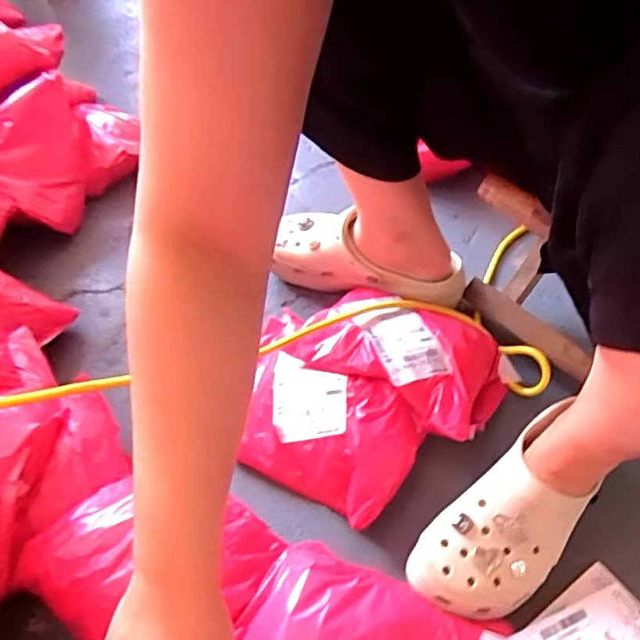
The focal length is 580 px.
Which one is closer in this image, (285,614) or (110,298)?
(285,614)

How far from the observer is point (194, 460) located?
1.212ft

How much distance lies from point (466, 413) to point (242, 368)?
285mm

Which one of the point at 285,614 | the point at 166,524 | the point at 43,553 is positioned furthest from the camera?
the point at 43,553

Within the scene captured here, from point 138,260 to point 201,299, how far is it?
0.043 m

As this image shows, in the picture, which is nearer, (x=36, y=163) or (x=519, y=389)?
(x=519, y=389)

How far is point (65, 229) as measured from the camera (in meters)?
0.867

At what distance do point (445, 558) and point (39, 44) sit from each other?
926 mm

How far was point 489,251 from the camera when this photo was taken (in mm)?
804

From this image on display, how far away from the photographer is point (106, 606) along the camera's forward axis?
1.589ft

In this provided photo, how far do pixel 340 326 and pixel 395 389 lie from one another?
90 mm

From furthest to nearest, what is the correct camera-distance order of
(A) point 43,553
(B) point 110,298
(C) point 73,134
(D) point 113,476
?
1. (C) point 73,134
2. (B) point 110,298
3. (D) point 113,476
4. (A) point 43,553

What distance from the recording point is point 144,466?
1.223 ft

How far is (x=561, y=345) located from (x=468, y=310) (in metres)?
0.132

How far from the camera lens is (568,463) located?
0.428 metres

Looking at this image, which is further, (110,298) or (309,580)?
(110,298)

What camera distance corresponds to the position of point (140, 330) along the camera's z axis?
375mm

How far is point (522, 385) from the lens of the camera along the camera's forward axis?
2.042 ft

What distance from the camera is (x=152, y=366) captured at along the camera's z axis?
0.369m

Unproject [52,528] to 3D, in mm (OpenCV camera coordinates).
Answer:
(-218, 182, 527)

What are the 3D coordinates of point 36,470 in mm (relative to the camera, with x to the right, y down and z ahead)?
(-240, 138, 555)

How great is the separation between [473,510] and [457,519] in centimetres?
1.6

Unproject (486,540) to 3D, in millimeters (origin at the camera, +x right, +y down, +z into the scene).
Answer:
(145, 190, 459)
